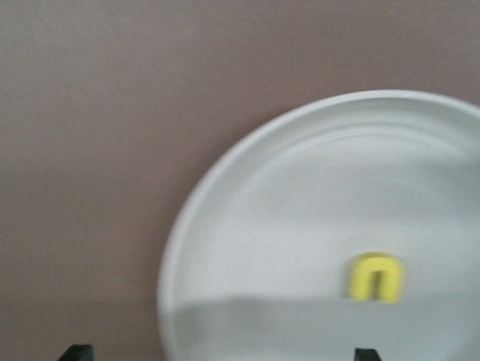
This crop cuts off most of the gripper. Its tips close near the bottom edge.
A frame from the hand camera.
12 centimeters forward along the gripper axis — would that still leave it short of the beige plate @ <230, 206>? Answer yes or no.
No
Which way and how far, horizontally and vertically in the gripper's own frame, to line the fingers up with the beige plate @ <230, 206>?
Left by 0.1 centimeters, up by 5.0 centimeters
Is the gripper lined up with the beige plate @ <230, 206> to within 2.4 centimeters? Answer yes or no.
No
